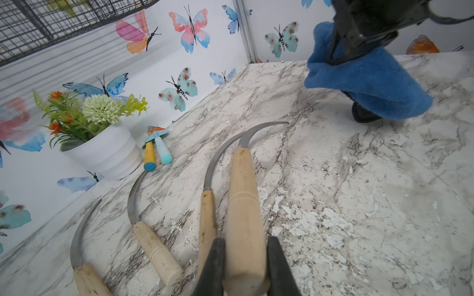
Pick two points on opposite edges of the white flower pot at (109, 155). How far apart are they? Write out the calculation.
Physical size ≈ 10.5 cm
Opposite edges: (94, 136), (113, 179)
Size in the image = √((113 − 94)² + (179 − 136)²) = 47 px
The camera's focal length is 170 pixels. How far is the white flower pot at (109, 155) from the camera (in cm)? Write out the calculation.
Distance from the camera = focal length × physical size / size in the image = 170 × 10.5 / 47 = 38.0 cm
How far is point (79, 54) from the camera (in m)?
0.395
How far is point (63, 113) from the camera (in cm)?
32.6
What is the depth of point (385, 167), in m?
0.229
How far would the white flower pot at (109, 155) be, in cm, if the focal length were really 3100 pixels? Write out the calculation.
Distance from the camera = focal length × physical size / size in the image = 3100 × 10.5 / 47 = 692.6 cm
